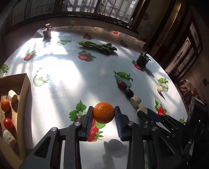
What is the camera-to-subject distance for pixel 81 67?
0.25 metres

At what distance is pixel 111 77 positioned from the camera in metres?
0.26

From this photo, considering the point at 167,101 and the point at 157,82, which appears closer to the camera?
the point at 167,101

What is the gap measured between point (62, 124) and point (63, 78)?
12.9 cm

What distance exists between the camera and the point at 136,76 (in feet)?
1.03

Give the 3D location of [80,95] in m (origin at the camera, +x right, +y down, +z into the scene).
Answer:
(-0.057, 0.020, 0.190)

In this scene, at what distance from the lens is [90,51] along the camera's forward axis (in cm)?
33.4

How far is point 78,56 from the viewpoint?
286mm

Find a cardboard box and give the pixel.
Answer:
(23, 91)

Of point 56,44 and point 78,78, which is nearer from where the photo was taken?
point 78,78

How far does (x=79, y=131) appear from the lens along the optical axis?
0.07m

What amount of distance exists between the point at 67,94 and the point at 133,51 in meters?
0.51

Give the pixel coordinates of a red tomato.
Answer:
(8, 123)

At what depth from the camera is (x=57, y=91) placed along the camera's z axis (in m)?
0.18

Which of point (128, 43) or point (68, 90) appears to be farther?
point (128, 43)

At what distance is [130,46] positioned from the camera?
0.55 metres

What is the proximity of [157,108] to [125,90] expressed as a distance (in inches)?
5.62

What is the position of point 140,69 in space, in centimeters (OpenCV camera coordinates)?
(18.5, -9.0, 36.6)

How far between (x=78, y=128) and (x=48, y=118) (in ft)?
0.37
